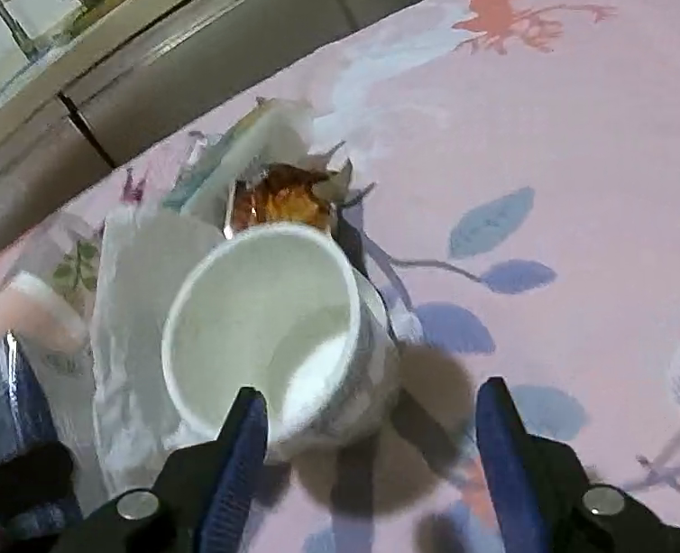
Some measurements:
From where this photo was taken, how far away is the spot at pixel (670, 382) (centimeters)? 14.6 centimeters.
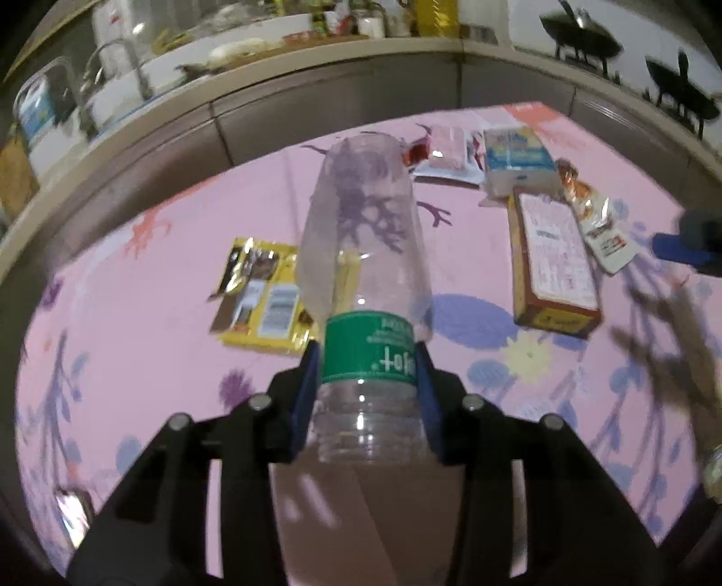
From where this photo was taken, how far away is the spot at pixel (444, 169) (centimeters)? 23.5 centimeters.
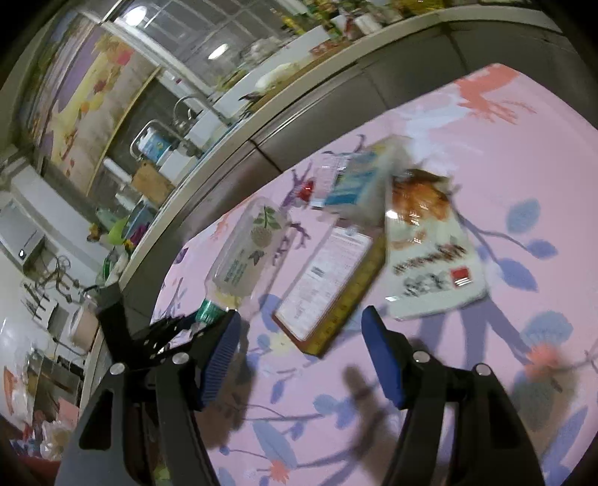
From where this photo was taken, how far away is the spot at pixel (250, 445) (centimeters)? 18.7 centimeters.
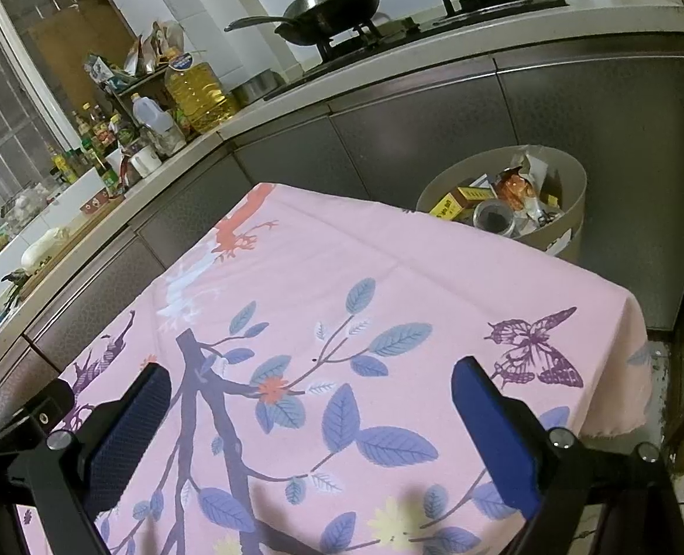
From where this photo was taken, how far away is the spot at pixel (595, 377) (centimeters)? 17.7 centimeters.
